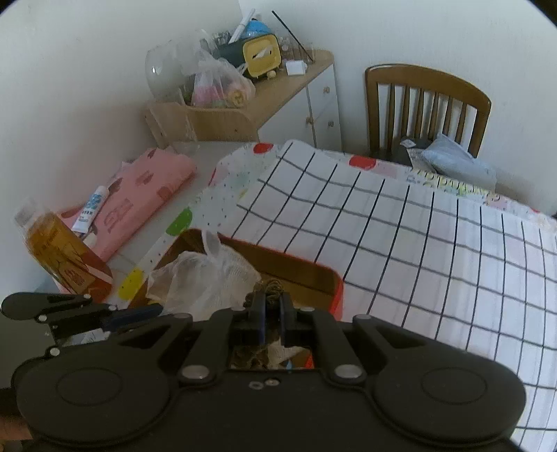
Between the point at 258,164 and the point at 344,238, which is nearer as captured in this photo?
the point at 344,238

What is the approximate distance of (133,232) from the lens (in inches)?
15.62

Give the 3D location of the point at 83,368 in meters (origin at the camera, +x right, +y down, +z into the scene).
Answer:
(-0.048, 0.033, 0.046)

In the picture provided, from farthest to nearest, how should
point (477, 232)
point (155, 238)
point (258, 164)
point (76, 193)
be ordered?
point (76, 193), point (258, 164), point (155, 238), point (477, 232)

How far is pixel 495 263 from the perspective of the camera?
0.741ft

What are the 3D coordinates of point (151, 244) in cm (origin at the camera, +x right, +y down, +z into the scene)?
(-18.7, 1.1, 37.0)

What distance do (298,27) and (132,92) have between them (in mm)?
659

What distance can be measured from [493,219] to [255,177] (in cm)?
37.5

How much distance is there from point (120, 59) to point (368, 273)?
0.744 m

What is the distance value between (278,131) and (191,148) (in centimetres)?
20.3

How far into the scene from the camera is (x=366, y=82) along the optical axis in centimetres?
75.9

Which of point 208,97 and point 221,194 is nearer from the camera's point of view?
point 221,194

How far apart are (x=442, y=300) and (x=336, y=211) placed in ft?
0.575

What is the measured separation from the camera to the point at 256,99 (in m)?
0.595

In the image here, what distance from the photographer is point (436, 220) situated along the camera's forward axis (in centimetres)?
28.6

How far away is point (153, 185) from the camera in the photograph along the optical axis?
1.432ft

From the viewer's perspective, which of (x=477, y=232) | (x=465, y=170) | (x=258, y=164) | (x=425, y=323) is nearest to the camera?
(x=425, y=323)

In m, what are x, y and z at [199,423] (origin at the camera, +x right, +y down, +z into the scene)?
(-0.014, 0.036, 0.039)

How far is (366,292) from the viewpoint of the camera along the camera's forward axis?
0.834ft

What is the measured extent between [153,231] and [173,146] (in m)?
0.286

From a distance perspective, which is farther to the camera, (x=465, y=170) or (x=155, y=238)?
(x=465, y=170)

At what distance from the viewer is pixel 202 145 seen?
0.535 m

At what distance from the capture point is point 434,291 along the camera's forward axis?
234 mm
